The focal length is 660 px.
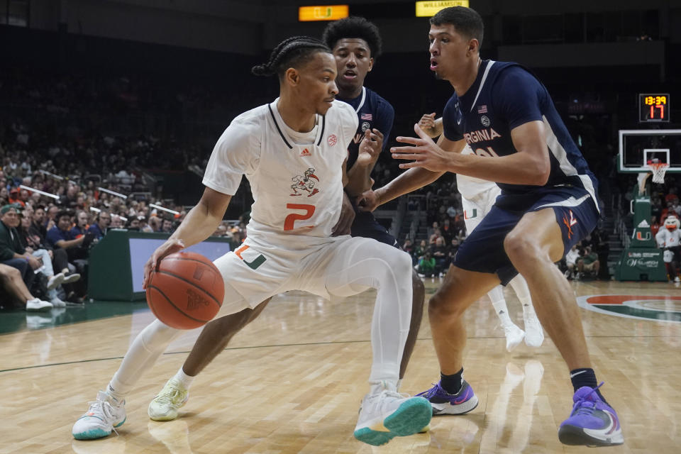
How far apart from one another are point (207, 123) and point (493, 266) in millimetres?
24466

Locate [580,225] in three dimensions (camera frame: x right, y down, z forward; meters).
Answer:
(1.20, -0.01, 3.32)

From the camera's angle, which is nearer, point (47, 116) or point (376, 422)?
point (376, 422)

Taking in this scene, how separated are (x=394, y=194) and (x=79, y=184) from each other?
16970 mm

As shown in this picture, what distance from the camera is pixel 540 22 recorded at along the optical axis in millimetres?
24281

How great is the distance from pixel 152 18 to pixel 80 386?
905 inches

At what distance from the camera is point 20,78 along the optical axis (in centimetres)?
2370

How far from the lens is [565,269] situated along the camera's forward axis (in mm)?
17797

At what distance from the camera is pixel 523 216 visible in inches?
129

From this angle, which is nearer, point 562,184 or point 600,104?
point 562,184

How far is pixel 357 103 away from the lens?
416 cm

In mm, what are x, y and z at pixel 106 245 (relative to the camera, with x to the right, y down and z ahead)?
(-3681, 295, 10414)

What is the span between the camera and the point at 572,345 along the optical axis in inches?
116

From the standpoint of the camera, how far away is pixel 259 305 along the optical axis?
377 centimetres

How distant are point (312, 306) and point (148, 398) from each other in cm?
645

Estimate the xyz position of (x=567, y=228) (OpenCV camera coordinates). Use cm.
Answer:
(110, 1, 323)

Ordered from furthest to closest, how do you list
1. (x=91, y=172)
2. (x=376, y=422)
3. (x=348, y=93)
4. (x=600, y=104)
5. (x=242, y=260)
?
(x=600, y=104) > (x=91, y=172) > (x=348, y=93) > (x=242, y=260) > (x=376, y=422)

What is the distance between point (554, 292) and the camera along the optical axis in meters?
3.00

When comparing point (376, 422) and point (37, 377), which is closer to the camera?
point (376, 422)

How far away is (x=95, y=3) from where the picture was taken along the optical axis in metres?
23.7

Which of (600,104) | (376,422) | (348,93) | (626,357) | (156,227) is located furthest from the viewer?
(600,104)

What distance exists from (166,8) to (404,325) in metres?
24.4

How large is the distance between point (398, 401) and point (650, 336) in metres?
4.95
